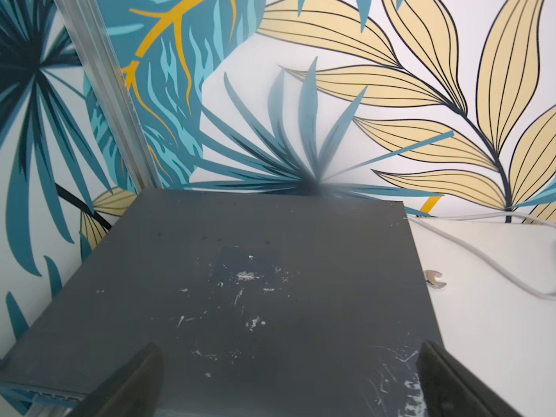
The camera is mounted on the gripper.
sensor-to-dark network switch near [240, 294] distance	0.305 m.
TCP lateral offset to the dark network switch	0.057 m left.
